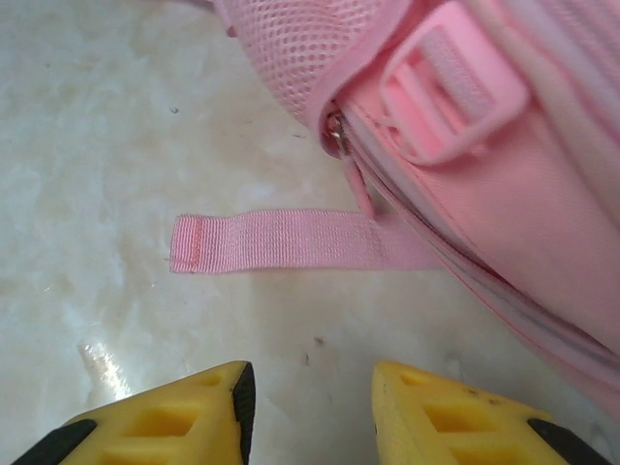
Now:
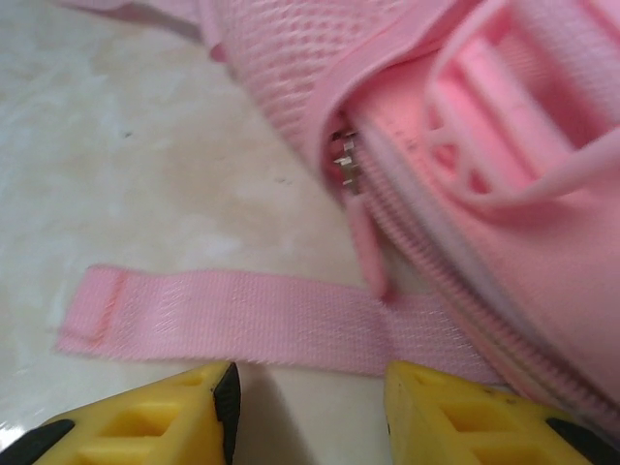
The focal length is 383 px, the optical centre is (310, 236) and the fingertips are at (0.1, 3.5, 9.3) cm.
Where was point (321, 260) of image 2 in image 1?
[330, 195]
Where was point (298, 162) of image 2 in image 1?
[307, 128]
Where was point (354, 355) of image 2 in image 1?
[358, 257]
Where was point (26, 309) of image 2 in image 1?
[145, 248]
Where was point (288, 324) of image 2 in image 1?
[313, 241]
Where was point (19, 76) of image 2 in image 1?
[81, 68]
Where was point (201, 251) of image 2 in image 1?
[248, 197]
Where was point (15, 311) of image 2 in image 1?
[138, 250]
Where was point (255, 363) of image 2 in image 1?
[293, 267]
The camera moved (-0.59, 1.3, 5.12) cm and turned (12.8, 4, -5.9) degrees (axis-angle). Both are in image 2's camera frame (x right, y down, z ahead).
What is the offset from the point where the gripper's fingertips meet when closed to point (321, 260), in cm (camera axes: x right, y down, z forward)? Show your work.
In image 1: (330, 195)
Lens distortion: small
Corrected for the turn = (330, 195) rotated by (-12.8, -4, 5.9) degrees = (303, 282)
Disparity in y = 282 - 260 = 22 px
Pixels from centre = 282 - 236 = 46 px
Depth = (focal length * move down - pixels from centre * move ahead) / disparity = (383 * 1.3 - 46 * 5.12) / 22 = (497.9 - 235.52) / 22 = 262.38 / 22 = 11.9 cm
Right of the camera = (x - centre x) * depth / focal length = (321 - 310) * 11.9 / 383 = 0.3 cm
Down from the camera = (y - centre y) * depth / focal length = (260 - 236) * 11.9 / 383 = 0.7 cm
From the fingertips = (right, down, depth) - fingertips = (0.3, 0.7, 11.9) - (0.1, 3.5, 9.3) = (0.2, -2.8, 2.6) cm
Between the fingers? no
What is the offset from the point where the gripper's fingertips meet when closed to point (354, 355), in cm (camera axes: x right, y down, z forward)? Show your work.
In image 1: (358, 257)
Lens distortion: small
Corrected for the turn = (358, 257) rotated by (-12.8, -4, 5.9) degrees = (325, 349)
Disparity in x = 325 - 354 = -29 px
Pixels from centre = 325 - 310 = 15 px
Depth = (focal length * move right - pixels from centre * move ahead) / disparity = (383 * (-0.59) - 15 * 5.12) / (-29) = (-225.97 - 76.8) / (-29) = -302.77 / (-29) = 10.4 cm
Right of the camera = (x - centre x) * depth / focal length = (354 - 310) * 10.4 / 383 = 1.2 cm
Down from the camera = (y - centre y) * depth / focal length = (355 - 236) * 10.4 / 383 = 3.2 cm
From the fingertips = (right, down, depth) - fingertips = (1.2, 3.2, 10.4) - (0.1, 3.5, 9.3) = (1.1, -0.3, 1.1) cm
Between the fingers? maybe
